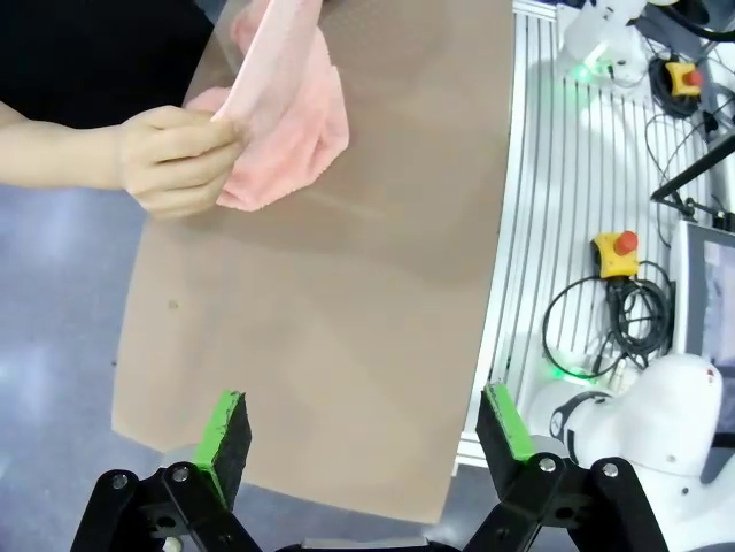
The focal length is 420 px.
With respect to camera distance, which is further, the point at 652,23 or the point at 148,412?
the point at 652,23

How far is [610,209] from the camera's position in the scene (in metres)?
0.75

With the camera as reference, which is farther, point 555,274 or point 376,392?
point 555,274

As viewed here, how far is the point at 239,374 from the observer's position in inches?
24.78

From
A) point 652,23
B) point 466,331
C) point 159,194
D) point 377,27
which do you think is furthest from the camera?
point 652,23

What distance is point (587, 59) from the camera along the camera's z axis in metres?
0.75

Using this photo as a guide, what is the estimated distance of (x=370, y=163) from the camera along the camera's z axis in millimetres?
650

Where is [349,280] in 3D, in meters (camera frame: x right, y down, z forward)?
(-0.026, -0.004, 0.631)

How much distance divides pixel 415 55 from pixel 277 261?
1.434 ft

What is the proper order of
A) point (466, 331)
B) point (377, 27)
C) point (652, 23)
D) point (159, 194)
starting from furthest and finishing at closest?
point (652, 23)
point (377, 27)
point (466, 331)
point (159, 194)

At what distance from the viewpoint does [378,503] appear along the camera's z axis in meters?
0.59

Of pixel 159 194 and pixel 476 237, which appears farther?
pixel 476 237

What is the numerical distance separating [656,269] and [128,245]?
1888mm

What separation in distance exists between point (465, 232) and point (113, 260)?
1.63 meters

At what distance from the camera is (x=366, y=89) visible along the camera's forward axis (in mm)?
667

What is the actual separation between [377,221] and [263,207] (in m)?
0.19

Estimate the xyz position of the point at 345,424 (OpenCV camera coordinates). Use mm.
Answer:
(-33, 215, 607)

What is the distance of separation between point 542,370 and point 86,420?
1892 millimetres

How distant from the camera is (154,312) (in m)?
0.65

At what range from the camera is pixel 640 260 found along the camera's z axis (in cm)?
73.0

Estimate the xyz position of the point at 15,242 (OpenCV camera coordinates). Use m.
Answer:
(-1.946, -0.226, 1.712)

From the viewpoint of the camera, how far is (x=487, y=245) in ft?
2.03

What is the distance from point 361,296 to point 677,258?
0.64m
